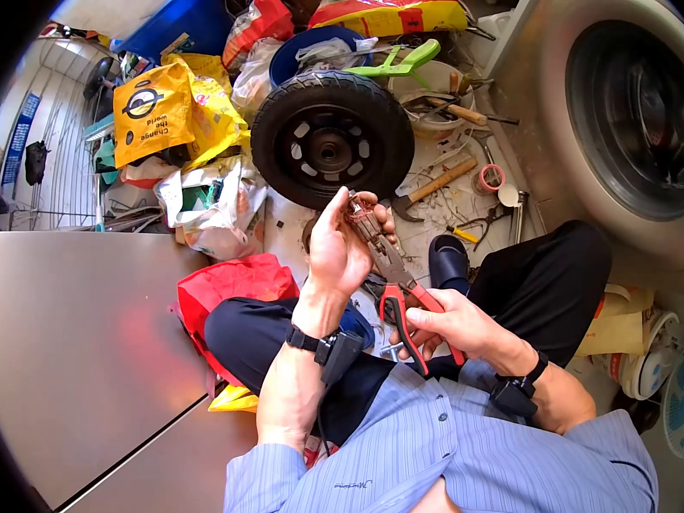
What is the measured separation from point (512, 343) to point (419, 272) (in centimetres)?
48.1

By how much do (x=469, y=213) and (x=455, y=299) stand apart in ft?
1.691

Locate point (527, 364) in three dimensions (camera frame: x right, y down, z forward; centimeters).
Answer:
(23.7, 14.0, 25.6)

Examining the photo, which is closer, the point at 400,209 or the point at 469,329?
the point at 469,329

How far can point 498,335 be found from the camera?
0.266 meters

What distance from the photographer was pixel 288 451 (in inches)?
9.97

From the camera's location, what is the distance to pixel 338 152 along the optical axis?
596mm

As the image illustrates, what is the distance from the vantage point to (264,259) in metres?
0.762

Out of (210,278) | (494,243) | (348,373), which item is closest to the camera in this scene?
(348,373)

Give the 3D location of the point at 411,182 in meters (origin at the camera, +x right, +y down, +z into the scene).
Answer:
(0.203, -0.221, 0.740)

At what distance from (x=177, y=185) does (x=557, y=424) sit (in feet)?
3.309

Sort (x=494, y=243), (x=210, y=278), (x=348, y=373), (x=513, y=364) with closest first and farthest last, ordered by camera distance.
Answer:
1. (x=513, y=364)
2. (x=348, y=373)
3. (x=210, y=278)
4. (x=494, y=243)

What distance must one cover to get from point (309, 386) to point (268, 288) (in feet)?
1.367

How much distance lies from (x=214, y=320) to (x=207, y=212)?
366 millimetres

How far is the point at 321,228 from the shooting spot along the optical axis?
0.307 m

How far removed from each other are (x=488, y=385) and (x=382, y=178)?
1.709 ft

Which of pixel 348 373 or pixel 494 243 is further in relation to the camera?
pixel 494 243

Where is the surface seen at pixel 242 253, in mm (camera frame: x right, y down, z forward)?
(-299, -10, 755)

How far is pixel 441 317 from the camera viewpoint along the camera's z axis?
284 millimetres

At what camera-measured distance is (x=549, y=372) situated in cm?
24.9

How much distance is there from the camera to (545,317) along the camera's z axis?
0.293 meters

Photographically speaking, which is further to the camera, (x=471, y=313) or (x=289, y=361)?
(x=289, y=361)

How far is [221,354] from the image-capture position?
0.354m
